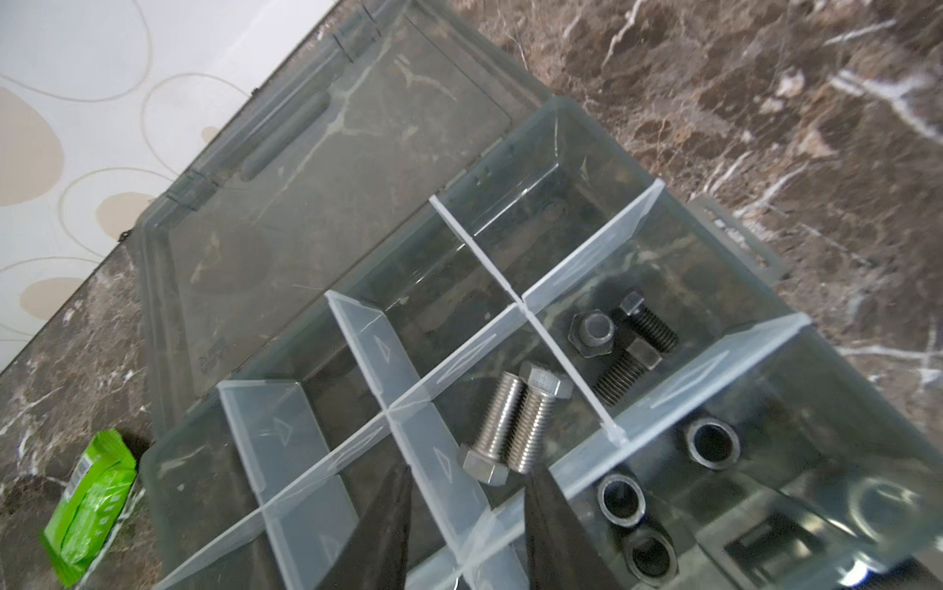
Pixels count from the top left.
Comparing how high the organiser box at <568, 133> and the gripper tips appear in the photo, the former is higher.
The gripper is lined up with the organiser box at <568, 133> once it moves 5.4cm to the right and 8.0cm up.
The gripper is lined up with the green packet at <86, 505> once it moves 26.6cm to the left and 14.0cm down.
